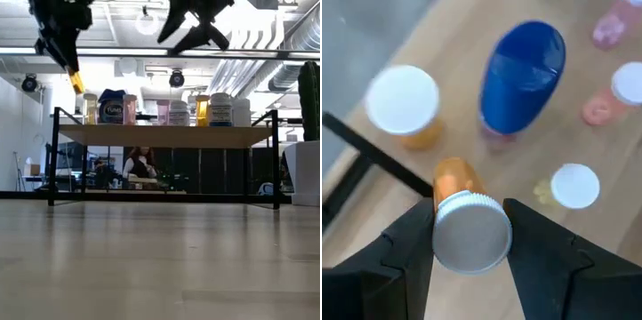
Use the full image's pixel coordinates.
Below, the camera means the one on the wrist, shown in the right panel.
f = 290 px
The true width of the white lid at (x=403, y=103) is 0.047 m.
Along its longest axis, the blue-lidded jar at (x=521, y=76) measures 0.064 m.
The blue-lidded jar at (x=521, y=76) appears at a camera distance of 0.151 m.
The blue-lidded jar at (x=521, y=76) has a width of 0.038 m.
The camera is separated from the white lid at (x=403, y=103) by 0.181 m.
